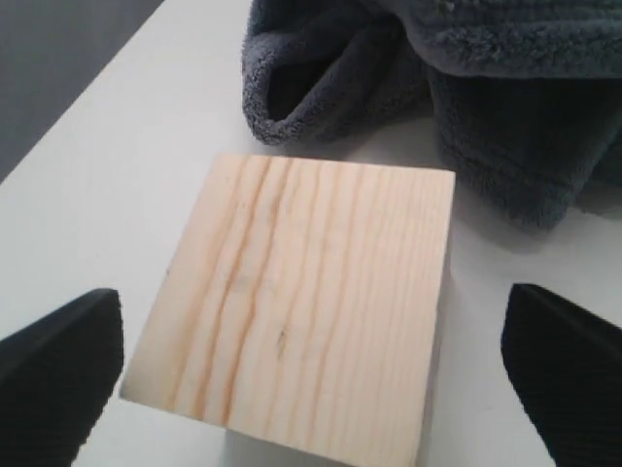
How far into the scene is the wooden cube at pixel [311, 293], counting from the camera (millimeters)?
128 millimeters.

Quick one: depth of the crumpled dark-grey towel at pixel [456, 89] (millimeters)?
197 millimeters.

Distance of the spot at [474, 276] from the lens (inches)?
8.1 inches.

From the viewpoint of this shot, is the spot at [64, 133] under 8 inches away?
Nope.

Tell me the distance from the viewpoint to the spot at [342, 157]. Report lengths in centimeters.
25.2 centimeters.

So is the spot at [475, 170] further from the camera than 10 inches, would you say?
Nope.

